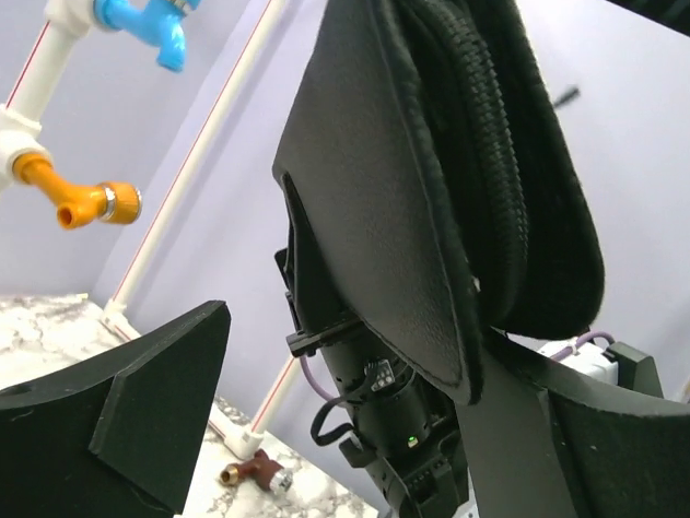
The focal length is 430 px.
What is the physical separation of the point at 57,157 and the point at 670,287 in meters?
1.009

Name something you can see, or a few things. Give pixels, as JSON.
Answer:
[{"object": "pouch", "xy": [379, 161]}]

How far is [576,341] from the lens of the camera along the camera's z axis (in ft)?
1.302

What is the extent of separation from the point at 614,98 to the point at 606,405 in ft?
2.629

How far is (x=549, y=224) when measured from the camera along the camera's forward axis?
81mm

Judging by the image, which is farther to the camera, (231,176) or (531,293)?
(231,176)

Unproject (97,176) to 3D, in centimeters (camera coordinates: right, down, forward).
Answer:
(-44.2, -14.8, 76.6)

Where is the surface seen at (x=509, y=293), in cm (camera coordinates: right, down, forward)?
(3.3, 0.7, 8.6)

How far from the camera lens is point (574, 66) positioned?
70.8 centimetres

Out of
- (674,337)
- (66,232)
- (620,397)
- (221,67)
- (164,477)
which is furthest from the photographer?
(221,67)

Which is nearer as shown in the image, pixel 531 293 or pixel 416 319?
pixel 531 293

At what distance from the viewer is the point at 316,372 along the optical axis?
778mm

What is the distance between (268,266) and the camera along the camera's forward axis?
0.818 metres

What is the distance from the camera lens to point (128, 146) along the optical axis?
0.788 m

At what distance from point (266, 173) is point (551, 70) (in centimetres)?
53.4

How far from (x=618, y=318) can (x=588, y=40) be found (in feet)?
1.520

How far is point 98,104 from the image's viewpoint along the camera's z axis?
0.691m

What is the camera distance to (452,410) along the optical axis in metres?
0.304
